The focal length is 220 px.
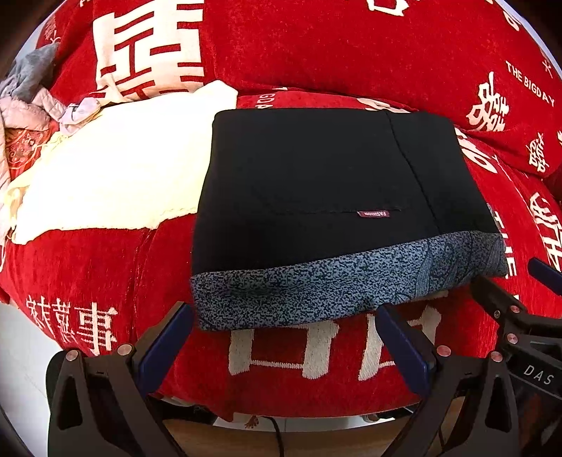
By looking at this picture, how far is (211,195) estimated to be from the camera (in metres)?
0.159

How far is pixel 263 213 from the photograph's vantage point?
5.58 inches

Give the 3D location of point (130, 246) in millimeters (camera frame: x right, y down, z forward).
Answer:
(-169, 18, 201)

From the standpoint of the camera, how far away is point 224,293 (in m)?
0.128

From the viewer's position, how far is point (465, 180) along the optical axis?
15.7 cm

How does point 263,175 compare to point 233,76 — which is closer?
point 263,175

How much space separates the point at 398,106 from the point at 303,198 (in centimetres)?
44.2

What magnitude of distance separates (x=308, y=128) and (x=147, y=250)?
201mm

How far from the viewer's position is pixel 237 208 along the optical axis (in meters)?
0.147

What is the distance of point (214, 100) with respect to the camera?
0.350 metres

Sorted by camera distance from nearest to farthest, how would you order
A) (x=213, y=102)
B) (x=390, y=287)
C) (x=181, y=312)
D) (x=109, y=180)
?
(x=181, y=312), (x=390, y=287), (x=109, y=180), (x=213, y=102)

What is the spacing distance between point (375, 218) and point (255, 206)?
0.263 ft

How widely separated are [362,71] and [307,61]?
0.368 ft

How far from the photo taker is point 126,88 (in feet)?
1.135

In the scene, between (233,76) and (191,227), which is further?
(233,76)

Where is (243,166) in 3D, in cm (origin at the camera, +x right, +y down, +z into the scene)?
(-2.9, -4.8, 16.3)

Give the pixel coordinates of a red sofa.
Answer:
(316, 45)

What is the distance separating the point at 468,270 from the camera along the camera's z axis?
12.2cm
